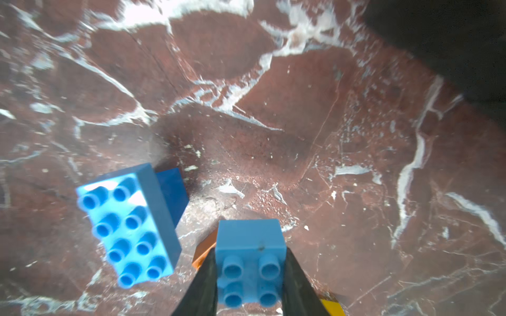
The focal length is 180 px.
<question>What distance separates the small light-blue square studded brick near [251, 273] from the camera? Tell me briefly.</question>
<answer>About 81 mm from the camera.</answer>
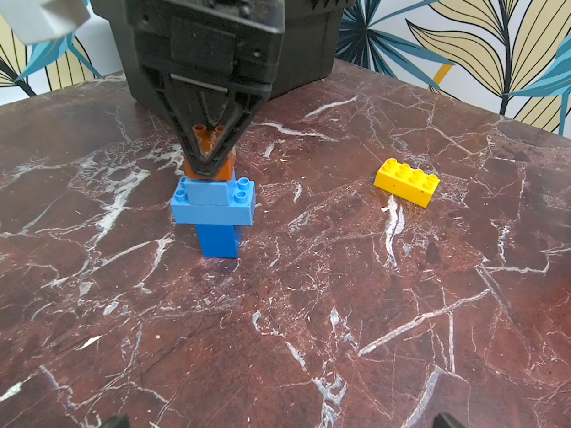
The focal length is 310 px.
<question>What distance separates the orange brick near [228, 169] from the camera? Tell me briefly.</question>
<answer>About 221 mm from the camera.</answer>
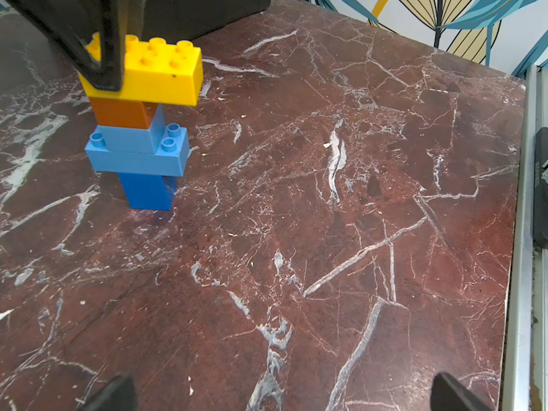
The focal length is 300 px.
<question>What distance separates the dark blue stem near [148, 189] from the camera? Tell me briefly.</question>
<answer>About 238 mm from the camera.</answer>
